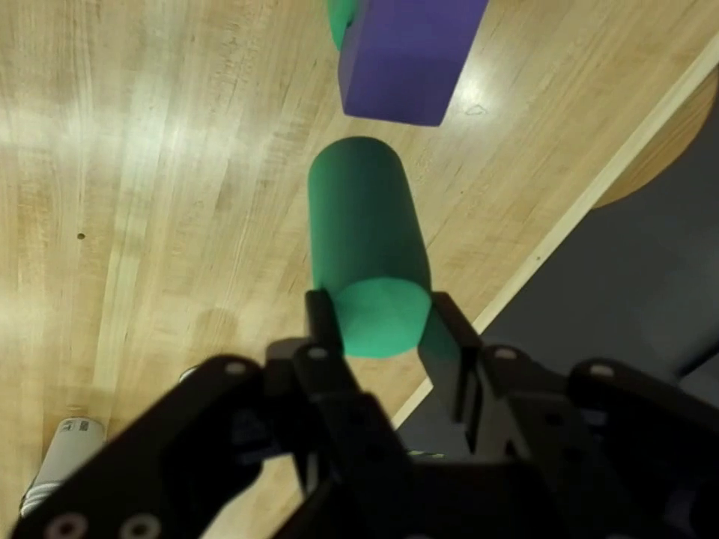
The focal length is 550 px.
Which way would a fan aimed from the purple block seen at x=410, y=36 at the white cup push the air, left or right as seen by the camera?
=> Left.
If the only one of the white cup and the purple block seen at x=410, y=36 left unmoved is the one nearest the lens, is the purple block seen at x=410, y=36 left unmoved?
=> Yes.
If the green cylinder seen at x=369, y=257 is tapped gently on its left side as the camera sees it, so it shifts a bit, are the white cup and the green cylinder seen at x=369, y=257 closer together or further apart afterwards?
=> Further apart.
